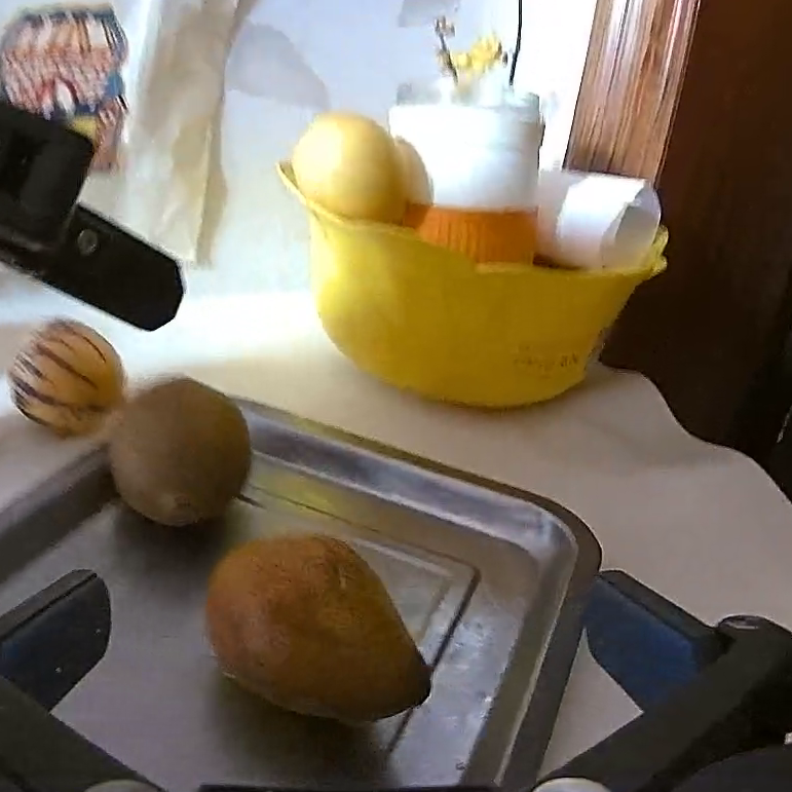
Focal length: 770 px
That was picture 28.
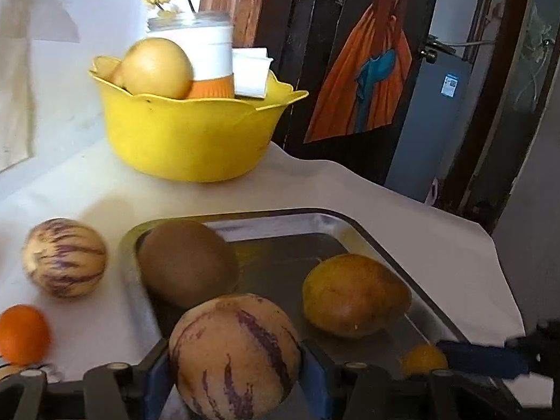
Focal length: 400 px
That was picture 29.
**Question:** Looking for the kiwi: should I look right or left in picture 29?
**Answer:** left

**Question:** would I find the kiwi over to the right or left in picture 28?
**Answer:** left

